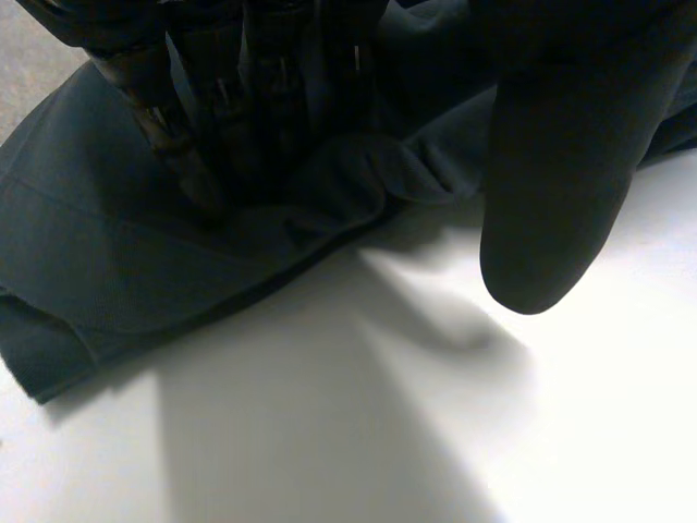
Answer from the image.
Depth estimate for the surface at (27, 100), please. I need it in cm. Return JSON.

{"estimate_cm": 54.0}

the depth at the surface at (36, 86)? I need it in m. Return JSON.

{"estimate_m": 0.538}

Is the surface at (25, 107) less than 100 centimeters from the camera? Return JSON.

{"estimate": true}

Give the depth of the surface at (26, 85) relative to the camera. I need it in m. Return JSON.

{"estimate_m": 0.534}

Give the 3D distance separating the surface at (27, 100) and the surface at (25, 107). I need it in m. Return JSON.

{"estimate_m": 0.009}

